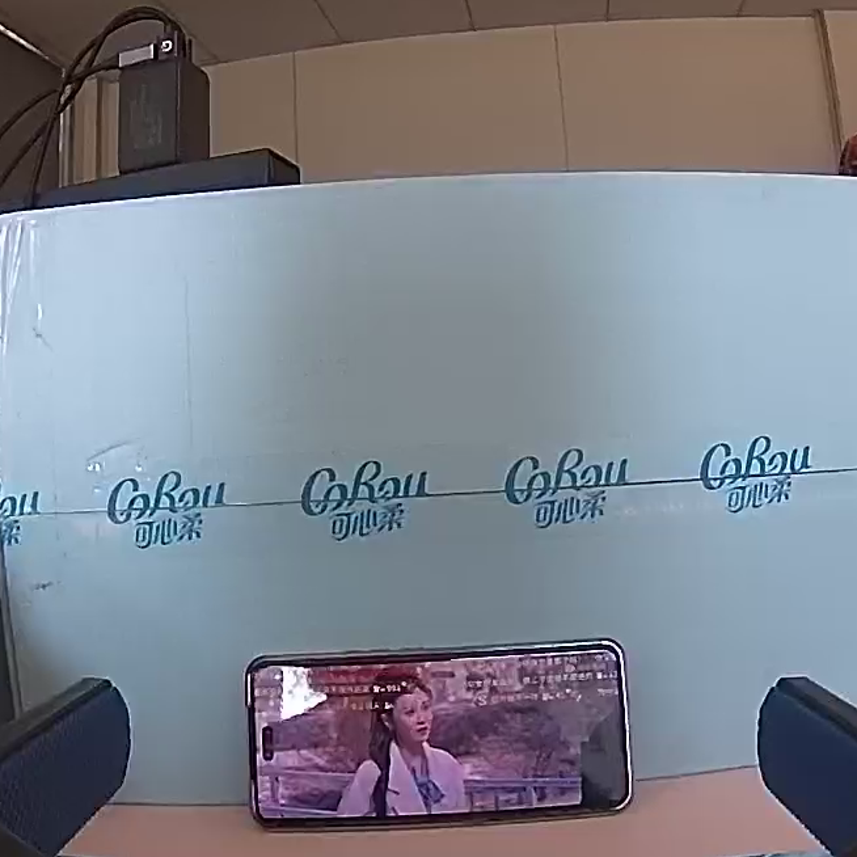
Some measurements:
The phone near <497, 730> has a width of 7.4 cm.
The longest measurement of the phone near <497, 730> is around 16.2 cm.
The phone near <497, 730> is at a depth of 40.6 cm.
